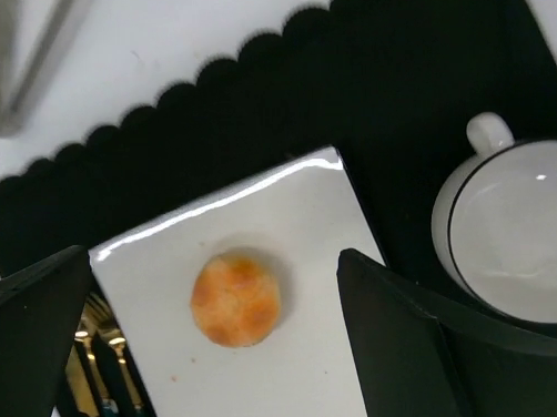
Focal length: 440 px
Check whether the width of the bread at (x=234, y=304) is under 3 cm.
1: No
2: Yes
1: No
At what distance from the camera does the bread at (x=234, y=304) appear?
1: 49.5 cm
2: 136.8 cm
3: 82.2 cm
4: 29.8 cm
4: 29.8 cm
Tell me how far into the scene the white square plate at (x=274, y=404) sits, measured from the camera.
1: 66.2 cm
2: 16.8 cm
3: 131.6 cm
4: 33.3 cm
4: 33.3 cm
